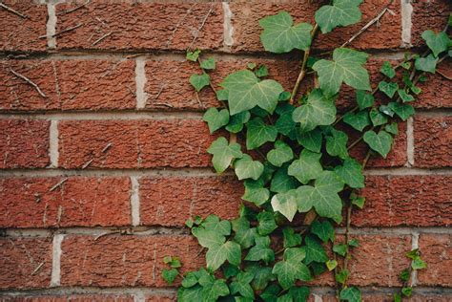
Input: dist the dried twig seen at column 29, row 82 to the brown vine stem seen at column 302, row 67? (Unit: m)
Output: 0.330 m
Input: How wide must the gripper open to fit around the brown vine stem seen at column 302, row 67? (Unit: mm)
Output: 5 mm
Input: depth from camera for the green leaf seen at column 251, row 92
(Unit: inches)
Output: 29.6 in
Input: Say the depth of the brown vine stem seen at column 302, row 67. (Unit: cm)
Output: 77.9 cm
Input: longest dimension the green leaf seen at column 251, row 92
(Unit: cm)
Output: 6.9 cm
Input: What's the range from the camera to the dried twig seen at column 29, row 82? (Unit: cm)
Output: 77.3 cm
